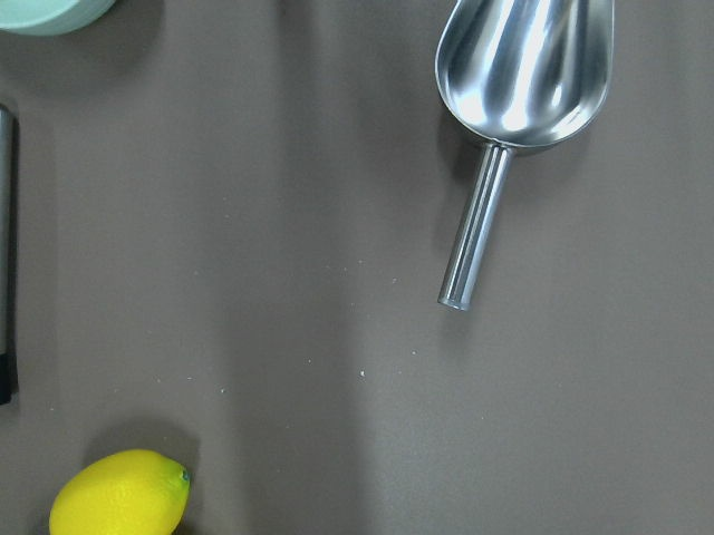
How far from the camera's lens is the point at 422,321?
0.341 metres

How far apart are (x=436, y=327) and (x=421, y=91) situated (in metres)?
0.154

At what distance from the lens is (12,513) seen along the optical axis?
0.373 m

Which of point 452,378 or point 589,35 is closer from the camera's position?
point 589,35

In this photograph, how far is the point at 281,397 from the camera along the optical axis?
13.85 inches

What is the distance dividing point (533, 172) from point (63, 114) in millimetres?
323

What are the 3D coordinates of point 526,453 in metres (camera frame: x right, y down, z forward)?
(0.110, 0.123, 0.338)

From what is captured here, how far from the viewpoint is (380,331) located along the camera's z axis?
0.344m

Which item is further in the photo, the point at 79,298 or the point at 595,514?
the point at 79,298

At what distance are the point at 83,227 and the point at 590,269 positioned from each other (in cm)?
34.3

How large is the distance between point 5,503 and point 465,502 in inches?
13.03

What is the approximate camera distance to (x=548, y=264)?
332 mm

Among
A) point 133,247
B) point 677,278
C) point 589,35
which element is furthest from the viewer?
point 133,247

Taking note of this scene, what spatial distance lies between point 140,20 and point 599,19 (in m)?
0.294

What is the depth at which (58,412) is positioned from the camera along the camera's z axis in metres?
0.367

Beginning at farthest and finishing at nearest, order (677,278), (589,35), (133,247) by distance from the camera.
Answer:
(133,247) → (677,278) → (589,35)

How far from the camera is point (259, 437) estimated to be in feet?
1.162

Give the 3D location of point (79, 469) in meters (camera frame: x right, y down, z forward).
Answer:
(-0.199, 0.146, 0.367)

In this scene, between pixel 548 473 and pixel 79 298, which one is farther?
pixel 79 298

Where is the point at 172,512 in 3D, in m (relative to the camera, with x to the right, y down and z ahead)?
(-0.115, 0.152, 0.318)

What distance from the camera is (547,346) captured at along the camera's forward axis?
0.334 metres

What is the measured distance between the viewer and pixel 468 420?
1.119ft

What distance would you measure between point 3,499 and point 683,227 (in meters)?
0.505
